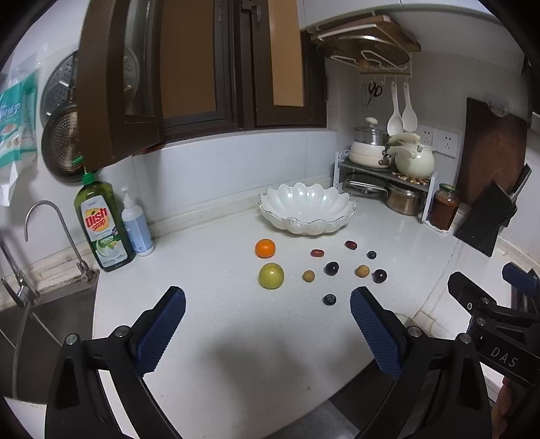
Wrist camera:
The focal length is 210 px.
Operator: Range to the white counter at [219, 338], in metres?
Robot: 0.290
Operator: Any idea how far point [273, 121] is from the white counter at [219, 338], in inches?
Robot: 27.5
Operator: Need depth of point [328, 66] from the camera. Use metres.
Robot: 0.669
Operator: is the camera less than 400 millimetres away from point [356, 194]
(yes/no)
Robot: no
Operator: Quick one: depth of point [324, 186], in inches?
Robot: 33.5
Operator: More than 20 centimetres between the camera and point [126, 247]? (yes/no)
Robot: yes
